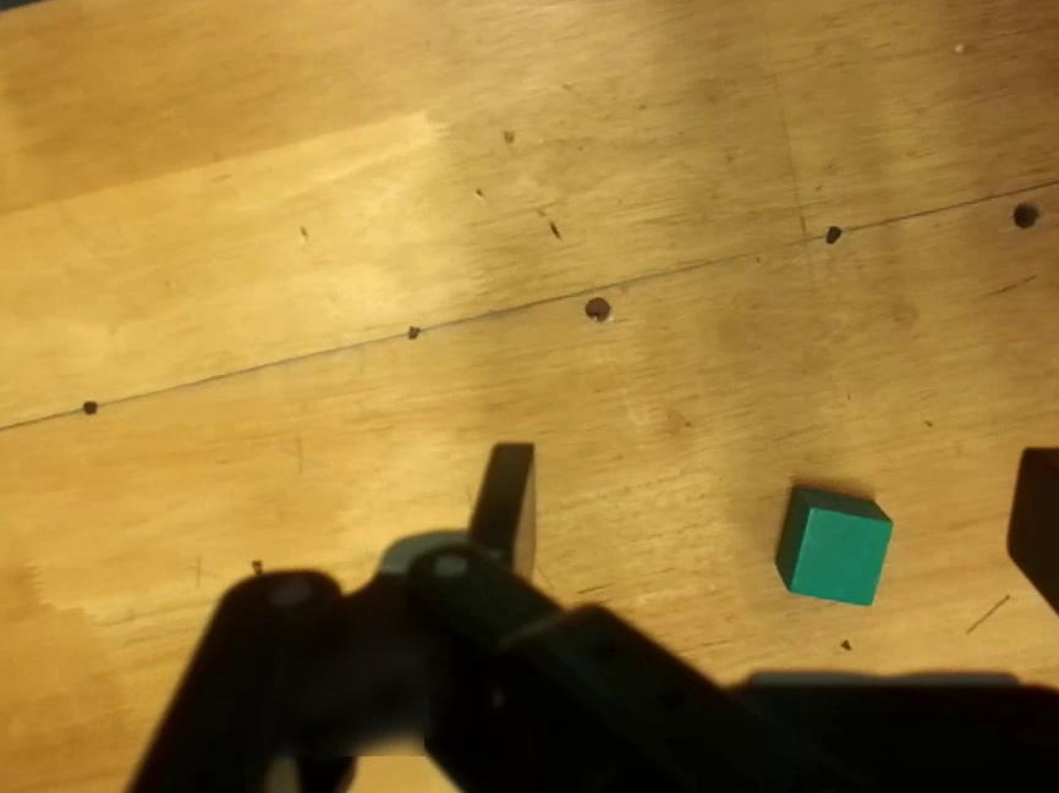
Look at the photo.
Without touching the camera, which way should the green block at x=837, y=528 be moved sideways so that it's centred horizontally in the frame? left
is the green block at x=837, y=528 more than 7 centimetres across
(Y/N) N
